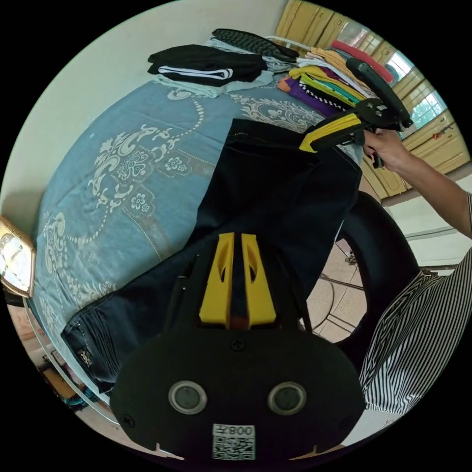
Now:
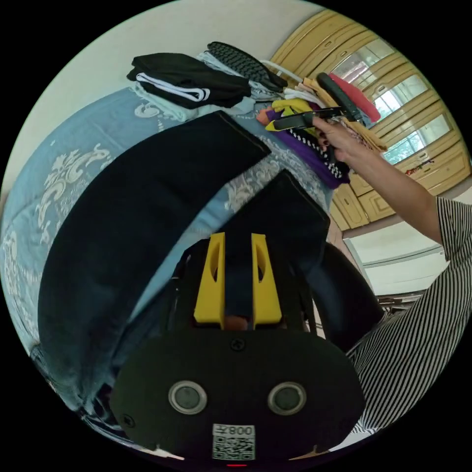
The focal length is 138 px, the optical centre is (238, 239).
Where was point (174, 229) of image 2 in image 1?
[226, 173]
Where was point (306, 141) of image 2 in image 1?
[328, 101]
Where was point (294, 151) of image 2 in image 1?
[319, 112]
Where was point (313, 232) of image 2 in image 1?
[345, 178]
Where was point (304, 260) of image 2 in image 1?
[339, 199]
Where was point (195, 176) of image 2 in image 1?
[236, 135]
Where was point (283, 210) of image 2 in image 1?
[316, 158]
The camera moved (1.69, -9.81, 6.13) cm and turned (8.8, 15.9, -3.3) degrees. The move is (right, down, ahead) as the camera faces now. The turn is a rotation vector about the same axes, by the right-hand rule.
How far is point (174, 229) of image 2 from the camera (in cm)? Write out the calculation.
Same point in image 1: (226, 173)
Lens distortion: too large to triangulate
Depth ≈ 26.2 cm
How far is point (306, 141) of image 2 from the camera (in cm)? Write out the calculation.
Same point in image 1: (328, 101)
Lens distortion: too large to triangulate
Depth ≈ 45.4 cm
